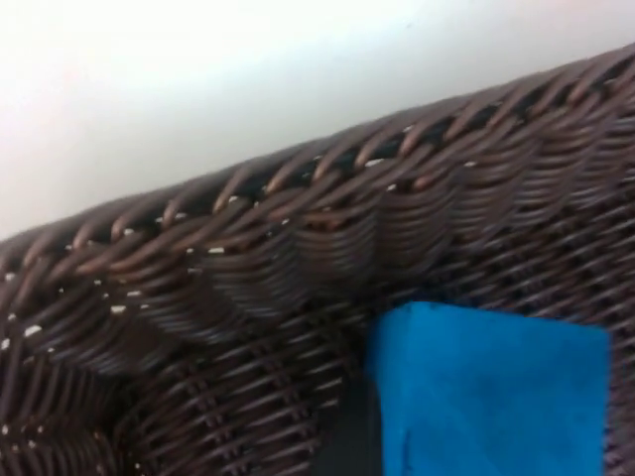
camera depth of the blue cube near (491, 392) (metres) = 0.140
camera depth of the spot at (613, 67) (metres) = 0.152
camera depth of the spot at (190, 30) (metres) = 0.211
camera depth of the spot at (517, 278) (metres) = 0.203
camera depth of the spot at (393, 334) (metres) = 0.152
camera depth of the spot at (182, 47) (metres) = 0.210
